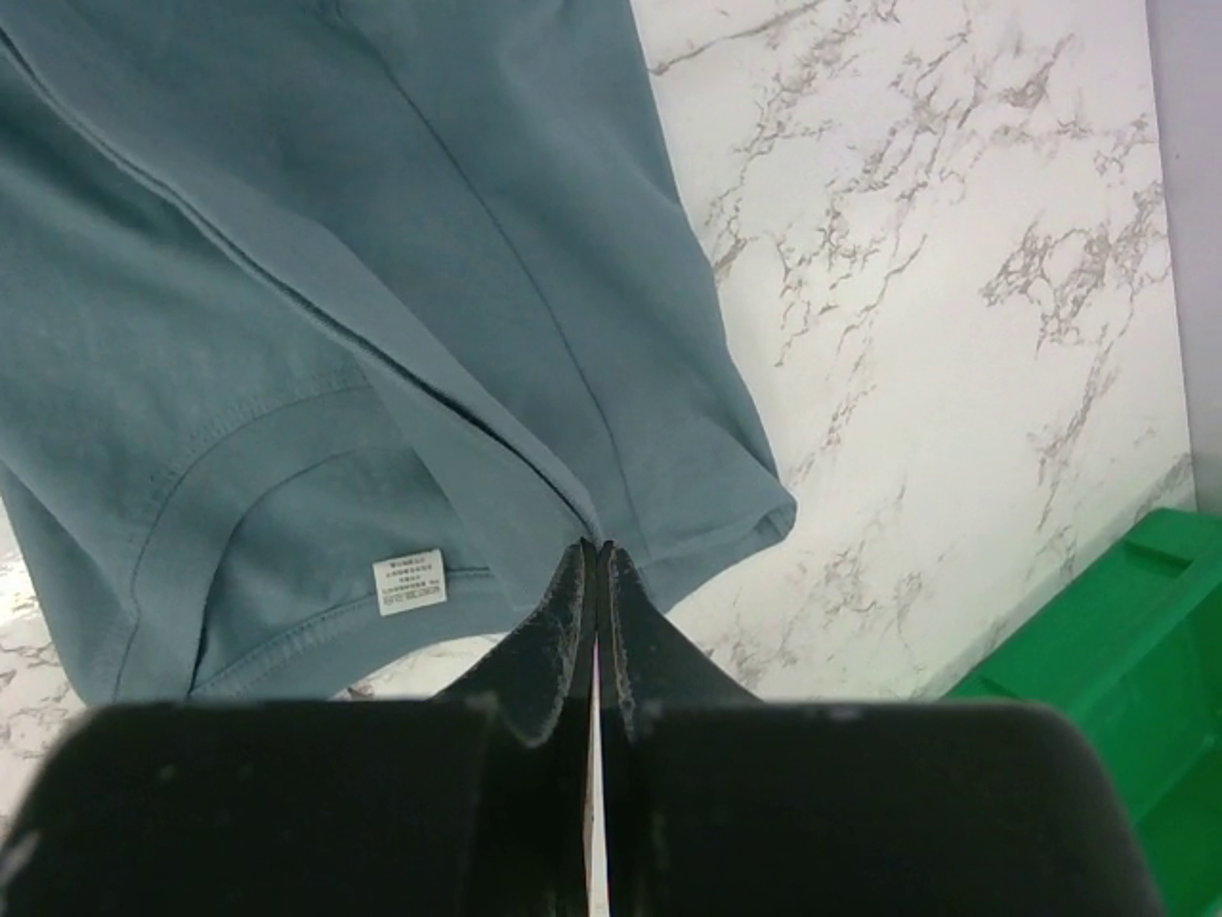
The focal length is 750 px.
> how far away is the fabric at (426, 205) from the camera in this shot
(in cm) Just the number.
25.7
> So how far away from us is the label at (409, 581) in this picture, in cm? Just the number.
28.2
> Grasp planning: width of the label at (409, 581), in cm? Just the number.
2.4
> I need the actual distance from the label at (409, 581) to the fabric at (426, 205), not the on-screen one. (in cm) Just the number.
13.7
